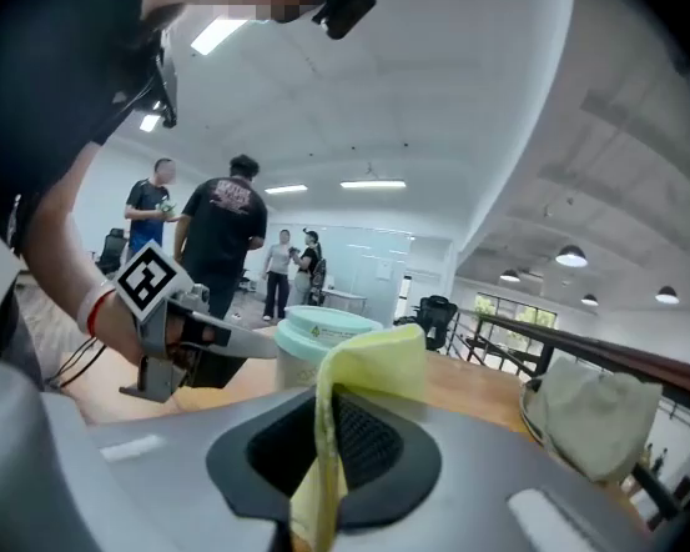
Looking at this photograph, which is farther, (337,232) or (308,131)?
(337,232)

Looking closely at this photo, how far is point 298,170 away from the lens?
4573 mm

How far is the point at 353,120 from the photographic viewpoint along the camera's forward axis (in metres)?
2.916

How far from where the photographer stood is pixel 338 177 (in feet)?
15.218

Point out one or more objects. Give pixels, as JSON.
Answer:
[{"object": "cup", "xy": [308, 339]}, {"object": "cloth", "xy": [359, 379]}]

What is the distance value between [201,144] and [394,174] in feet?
15.882

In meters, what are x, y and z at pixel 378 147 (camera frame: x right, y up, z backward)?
(0.714, 2.599, -3.493)

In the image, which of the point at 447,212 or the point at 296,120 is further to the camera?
the point at 447,212

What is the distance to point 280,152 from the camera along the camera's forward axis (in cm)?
406.7

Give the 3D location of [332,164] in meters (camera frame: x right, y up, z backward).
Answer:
(-0.256, 2.631, -4.140)

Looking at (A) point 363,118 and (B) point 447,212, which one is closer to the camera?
(A) point 363,118

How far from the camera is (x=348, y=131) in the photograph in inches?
126.34

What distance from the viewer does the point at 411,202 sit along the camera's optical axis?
4.347m

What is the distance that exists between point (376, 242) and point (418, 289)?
3.334m

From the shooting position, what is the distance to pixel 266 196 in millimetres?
5668

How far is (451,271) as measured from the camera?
12.463 ft

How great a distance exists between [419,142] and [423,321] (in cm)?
314.4

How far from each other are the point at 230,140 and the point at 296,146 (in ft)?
5.497
